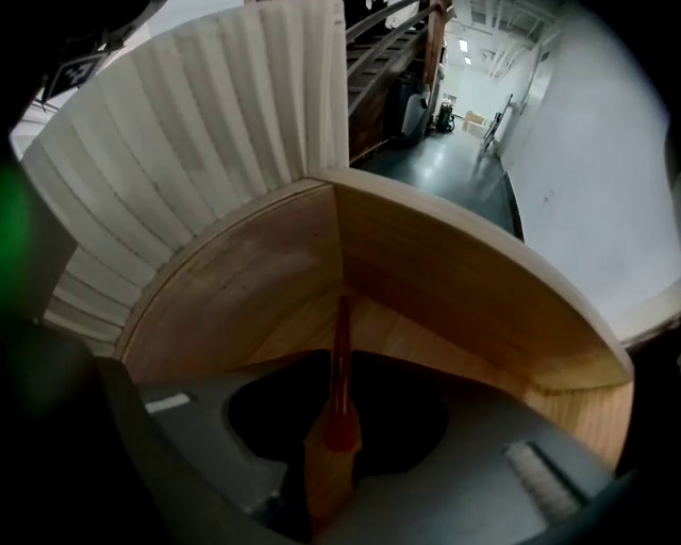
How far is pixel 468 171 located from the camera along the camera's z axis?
52.68 inches

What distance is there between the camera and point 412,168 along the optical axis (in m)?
1.287

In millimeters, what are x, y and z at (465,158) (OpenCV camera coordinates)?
(1630, -1508, 1525)

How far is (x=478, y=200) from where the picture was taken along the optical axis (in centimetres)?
110.0

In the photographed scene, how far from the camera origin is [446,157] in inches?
58.22

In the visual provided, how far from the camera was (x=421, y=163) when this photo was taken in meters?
1.350

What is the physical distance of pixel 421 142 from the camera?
1656 mm

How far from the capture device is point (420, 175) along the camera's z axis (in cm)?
123.8

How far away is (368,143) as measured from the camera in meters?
1.149

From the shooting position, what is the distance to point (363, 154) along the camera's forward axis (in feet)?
3.848

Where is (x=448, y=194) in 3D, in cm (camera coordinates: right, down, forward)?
(89.5, -65.7, 112.0)
